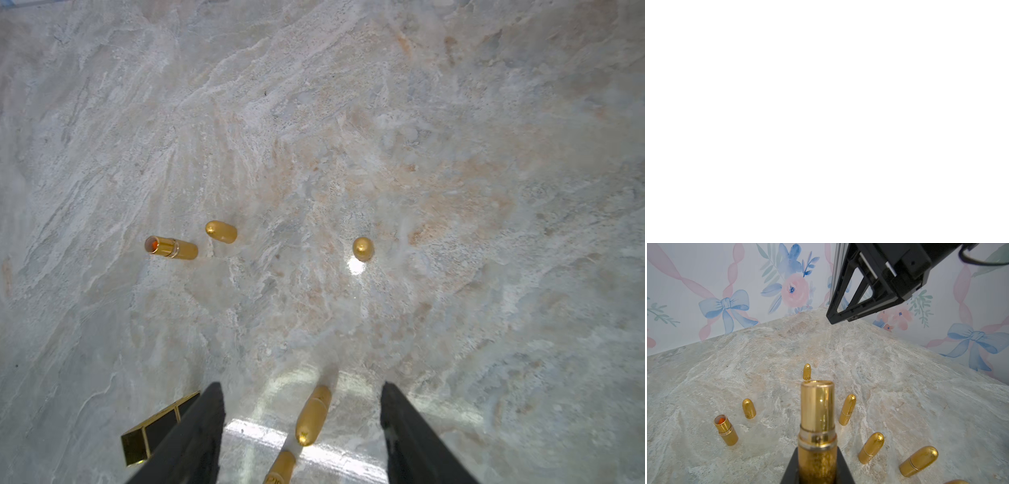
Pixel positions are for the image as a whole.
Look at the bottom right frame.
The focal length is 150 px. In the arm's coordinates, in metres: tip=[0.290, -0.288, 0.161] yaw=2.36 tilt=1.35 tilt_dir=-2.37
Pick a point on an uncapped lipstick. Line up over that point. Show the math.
Uncapped lipstick: at (726, 430)
Where the gripper would land: (817, 451)
Offset right in the image ≈ -0.126 m
Offset up in the image ≈ 0.068 m
Image right, in the arm's axes = (cos(yaw), sin(yaw)) = (cos(2.36), sin(2.36)) = (-0.710, 0.704)
Image up, in the arm's axes = (-sin(yaw), cos(yaw)) = (-0.704, -0.710)
Move = offset right × image right + offset up × image up = -0.126 × (-0.710, 0.704) + 0.068 × (-0.704, -0.710) = (0.042, -0.137) m
Target = tip + move = (0.290, -0.288) + (0.042, -0.137) = (0.332, -0.425) m
Distance to move = √(0.042² + (-0.137)²) = 0.143 m
Lined up already (within 0.02 m)? 0.143 ≥ 0.02, so no
